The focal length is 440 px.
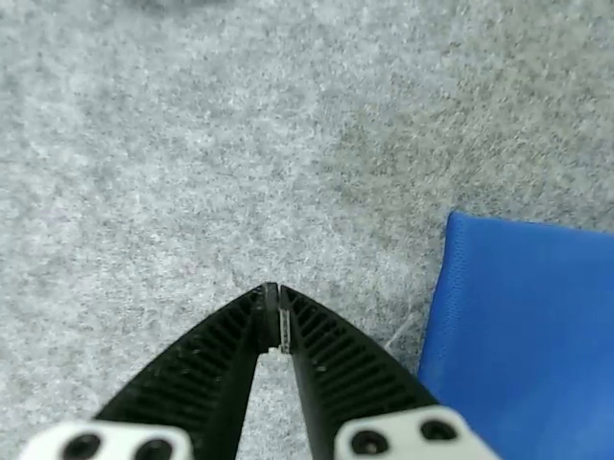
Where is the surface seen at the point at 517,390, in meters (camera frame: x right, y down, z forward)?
(0.090, 0.067, 0.178)

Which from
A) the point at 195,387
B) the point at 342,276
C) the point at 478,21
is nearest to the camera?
the point at 195,387

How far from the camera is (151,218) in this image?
6.26 inches

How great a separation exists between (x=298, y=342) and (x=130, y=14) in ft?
0.37

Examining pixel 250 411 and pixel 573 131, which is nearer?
pixel 573 131

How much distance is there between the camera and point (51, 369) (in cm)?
17.9

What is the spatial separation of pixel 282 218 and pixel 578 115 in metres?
0.11

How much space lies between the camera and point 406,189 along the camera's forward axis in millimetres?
156

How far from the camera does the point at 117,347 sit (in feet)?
0.57

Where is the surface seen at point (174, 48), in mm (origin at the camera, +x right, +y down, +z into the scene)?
(-39, -57, 140)

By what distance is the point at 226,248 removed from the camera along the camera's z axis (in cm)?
16.2

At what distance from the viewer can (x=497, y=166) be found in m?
0.15

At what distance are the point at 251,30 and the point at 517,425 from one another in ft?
0.60

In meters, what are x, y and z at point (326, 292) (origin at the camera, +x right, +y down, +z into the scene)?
(0.012, 0.026, 0.168)

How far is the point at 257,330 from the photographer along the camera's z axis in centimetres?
11.7

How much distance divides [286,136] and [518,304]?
10.6 centimetres

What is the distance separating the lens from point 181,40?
0.14 metres

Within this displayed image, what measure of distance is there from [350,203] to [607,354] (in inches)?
4.75

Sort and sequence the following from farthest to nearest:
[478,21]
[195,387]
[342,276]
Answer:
[342,276]
[478,21]
[195,387]

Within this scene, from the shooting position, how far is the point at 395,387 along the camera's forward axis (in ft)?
0.28

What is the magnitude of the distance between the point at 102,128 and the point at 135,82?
0.065 feet

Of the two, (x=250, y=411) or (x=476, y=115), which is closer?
(x=476, y=115)

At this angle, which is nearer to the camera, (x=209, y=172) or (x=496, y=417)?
(x=209, y=172)
